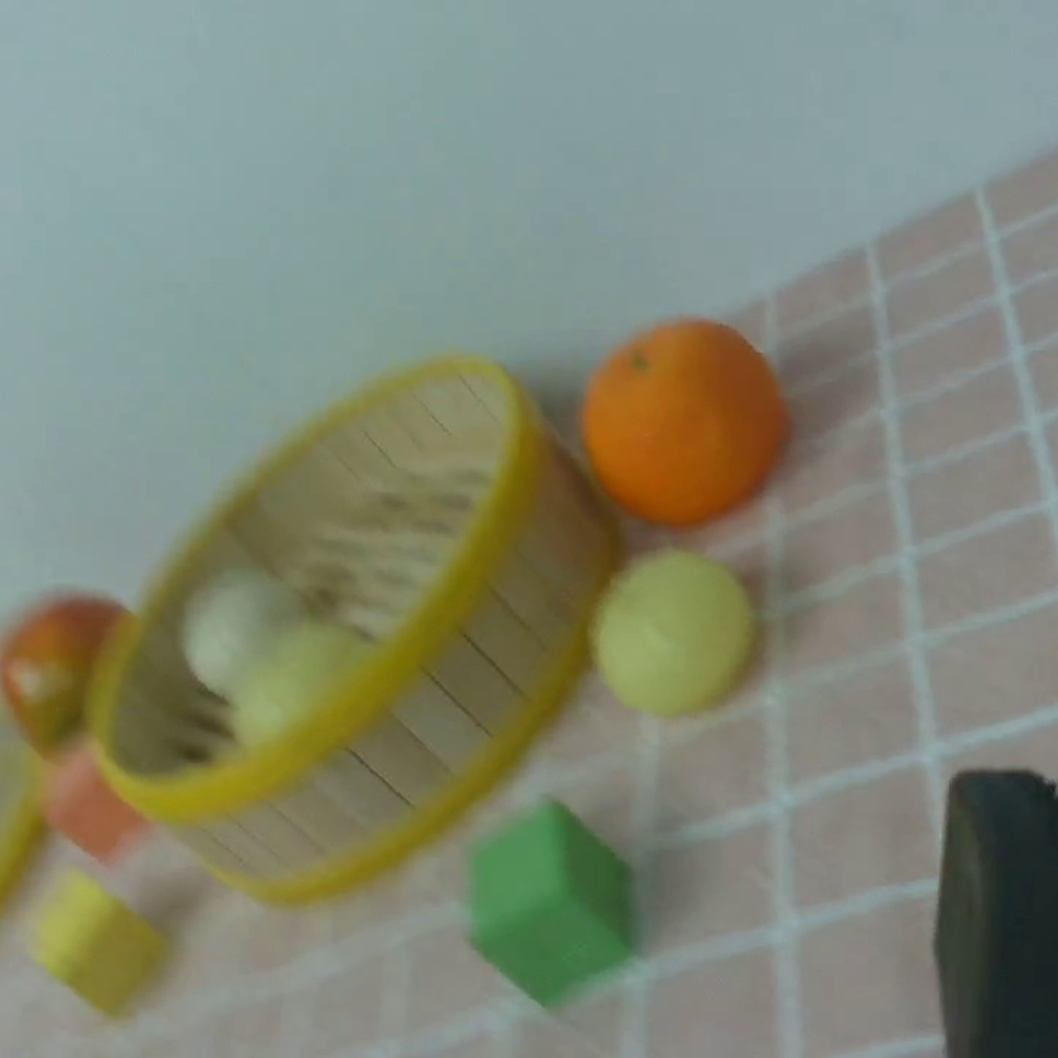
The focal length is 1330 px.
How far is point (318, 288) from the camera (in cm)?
58.1
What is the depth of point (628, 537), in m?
0.529
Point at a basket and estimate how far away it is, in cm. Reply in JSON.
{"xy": [419, 512], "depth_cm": 53.5}
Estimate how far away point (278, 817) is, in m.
0.456
